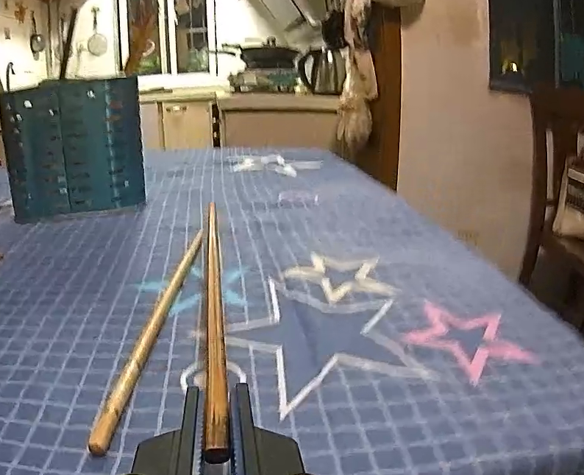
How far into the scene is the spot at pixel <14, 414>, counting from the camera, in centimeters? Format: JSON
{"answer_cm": 15.0}
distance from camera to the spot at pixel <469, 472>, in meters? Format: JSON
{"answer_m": 0.136}
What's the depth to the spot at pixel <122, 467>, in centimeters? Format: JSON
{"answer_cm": 13.3}
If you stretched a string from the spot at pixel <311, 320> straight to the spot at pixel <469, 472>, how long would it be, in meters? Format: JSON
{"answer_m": 0.123}
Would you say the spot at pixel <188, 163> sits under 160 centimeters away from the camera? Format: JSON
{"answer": true}
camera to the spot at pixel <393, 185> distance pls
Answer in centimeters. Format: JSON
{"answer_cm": 152.0}
